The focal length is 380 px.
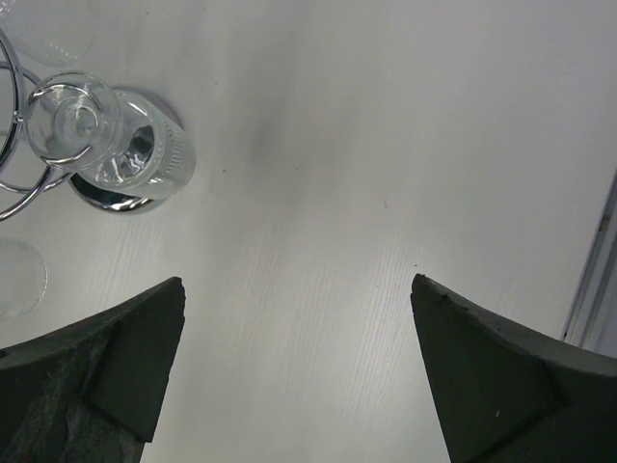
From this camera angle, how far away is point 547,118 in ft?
1.31

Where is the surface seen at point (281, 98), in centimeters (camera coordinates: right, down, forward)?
(-3.1, -15.3, 42.4)

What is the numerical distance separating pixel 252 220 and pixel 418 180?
0.628 ft

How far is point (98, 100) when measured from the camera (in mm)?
210

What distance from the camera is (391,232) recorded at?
41.9cm

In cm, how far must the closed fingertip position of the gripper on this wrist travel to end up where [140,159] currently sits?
15.7

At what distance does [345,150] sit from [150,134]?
22.9 cm

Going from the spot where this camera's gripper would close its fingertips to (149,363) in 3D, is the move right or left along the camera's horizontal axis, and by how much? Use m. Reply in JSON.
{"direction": "left", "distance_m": 0.044}

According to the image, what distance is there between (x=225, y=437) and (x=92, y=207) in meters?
0.32

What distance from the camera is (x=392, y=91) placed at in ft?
1.35

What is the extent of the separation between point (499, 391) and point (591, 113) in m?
0.44

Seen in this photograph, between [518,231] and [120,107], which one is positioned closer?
[120,107]

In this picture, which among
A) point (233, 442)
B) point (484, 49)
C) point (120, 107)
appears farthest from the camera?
point (233, 442)

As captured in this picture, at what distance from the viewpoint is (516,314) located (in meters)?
0.41

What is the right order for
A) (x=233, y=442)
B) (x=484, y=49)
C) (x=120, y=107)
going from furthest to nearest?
(x=233, y=442) > (x=484, y=49) > (x=120, y=107)

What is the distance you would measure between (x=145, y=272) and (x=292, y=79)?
0.28m

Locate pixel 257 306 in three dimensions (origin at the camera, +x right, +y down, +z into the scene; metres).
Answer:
(-0.058, 0.083, 0.436)

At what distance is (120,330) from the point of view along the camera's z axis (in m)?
0.10

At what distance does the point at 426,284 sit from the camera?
13.3cm

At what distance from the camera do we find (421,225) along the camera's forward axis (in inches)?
16.38

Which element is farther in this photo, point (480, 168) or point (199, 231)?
point (199, 231)

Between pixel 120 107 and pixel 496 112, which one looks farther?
pixel 496 112

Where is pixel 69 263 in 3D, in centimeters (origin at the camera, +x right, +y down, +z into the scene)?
(-29.0, 3.5, 45.5)

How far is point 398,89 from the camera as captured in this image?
412 mm

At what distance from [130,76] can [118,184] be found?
25.9 centimetres

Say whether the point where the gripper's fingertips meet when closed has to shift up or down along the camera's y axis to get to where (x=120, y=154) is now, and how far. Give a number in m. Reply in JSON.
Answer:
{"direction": "up", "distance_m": 0.069}

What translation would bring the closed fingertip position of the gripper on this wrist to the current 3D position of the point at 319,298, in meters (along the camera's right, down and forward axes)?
(0.016, 0.052, 0.281)
